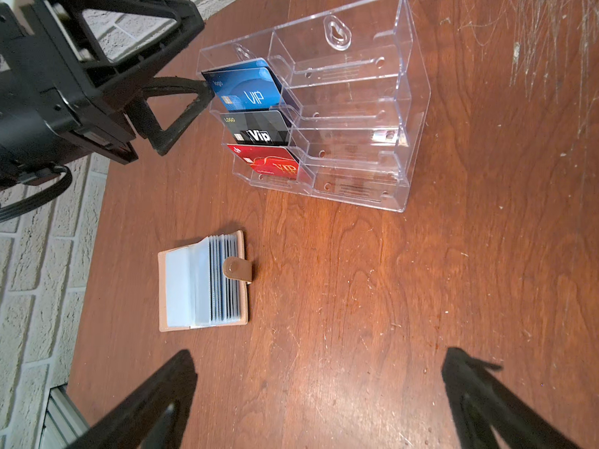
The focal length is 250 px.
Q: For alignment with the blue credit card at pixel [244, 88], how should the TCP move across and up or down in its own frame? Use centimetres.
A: 6.7 to the left, 8.6 up
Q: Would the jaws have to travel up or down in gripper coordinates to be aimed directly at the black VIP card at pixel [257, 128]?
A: up
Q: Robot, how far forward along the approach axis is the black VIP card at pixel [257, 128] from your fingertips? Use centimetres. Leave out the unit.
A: 18.8
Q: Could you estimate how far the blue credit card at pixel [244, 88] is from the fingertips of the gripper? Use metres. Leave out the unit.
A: 0.210
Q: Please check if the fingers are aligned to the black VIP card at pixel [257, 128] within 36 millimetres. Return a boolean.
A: false
